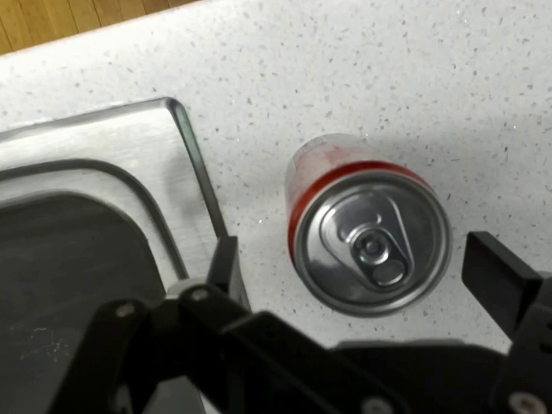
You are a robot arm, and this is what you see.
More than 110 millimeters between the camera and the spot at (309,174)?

yes

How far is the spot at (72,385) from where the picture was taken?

about 84 millimeters

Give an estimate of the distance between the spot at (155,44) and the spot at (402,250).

about 169 millimeters

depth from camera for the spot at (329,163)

about 154 millimeters

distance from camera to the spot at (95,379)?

about 86 millimeters

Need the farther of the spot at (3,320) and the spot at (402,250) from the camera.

the spot at (3,320)

